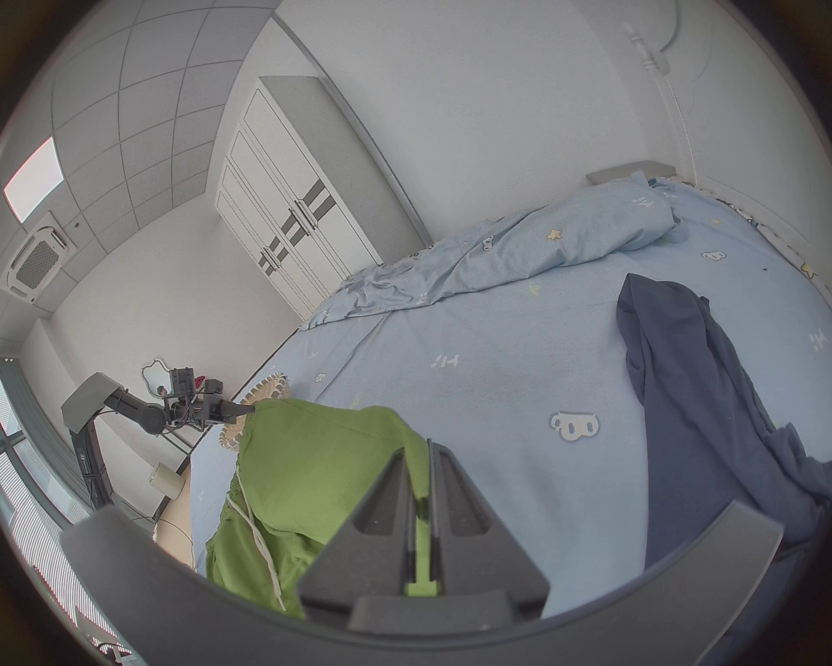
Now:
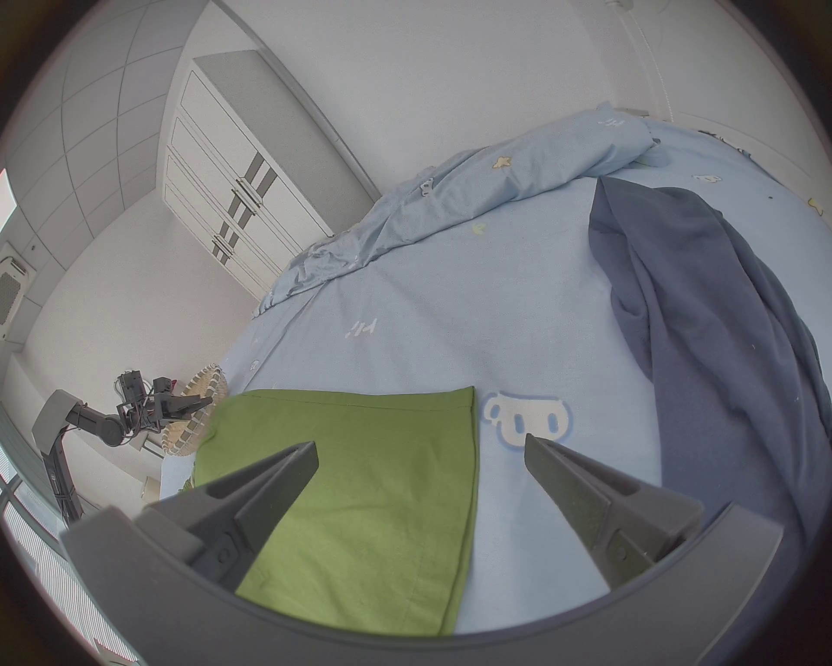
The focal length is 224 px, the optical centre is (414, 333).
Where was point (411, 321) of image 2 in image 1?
[491, 360]
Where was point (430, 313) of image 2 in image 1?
[505, 355]
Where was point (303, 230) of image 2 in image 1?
[354, 255]
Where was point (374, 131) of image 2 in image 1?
[425, 170]
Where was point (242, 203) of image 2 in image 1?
[297, 223]
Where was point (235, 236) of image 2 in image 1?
[285, 251]
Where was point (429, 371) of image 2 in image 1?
[511, 396]
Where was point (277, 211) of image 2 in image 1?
[331, 235]
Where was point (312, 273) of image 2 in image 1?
[373, 301]
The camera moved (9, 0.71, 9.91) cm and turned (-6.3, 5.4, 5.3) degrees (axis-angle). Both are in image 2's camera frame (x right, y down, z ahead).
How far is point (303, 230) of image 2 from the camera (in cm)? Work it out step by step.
Same point in image 1: (354, 255)
Lens distortion: too large to triangulate
Depth by eye ≈ 120.4 cm
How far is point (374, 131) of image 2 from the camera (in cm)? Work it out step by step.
Same point in image 1: (425, 170)
Lens distortion: too large to triangulate
Depth by eye ≈ 106.3 cm
